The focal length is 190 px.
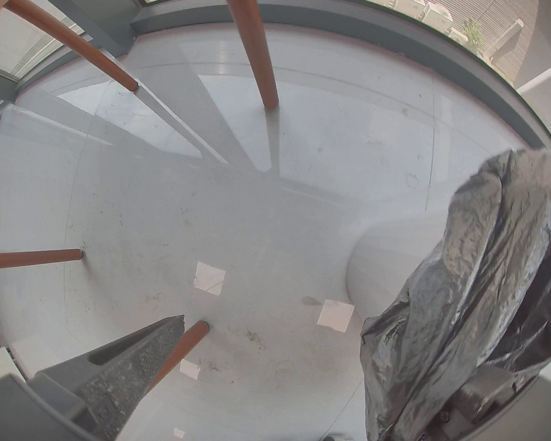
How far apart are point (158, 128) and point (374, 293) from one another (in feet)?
1.663

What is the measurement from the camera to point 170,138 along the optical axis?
0.320 metres

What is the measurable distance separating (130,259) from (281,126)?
386 millimetres

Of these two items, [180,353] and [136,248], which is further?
[136,248]

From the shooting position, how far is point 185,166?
317 mm

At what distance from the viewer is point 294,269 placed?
0.988ft

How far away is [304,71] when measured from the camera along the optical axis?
30.7 cm

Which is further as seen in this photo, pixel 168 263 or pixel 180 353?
pixel 168 263

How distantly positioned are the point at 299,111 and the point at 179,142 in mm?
225

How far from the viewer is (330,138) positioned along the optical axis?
302 mm

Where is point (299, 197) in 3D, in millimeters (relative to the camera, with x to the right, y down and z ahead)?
(38, -36, 303)

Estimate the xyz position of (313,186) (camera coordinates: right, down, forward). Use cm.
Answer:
(6.1, -5.4, 30.2)

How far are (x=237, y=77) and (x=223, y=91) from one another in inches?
1.60

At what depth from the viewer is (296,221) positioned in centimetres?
30.3

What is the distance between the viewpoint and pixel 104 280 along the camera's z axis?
32.6 cm

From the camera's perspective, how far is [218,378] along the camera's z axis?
11.95 inches

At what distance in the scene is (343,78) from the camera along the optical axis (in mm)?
303

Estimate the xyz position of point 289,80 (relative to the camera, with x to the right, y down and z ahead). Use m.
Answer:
(0.028, -0.259, 0.309)

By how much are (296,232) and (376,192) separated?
14.9 cm

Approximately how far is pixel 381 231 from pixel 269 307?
0.225 metres
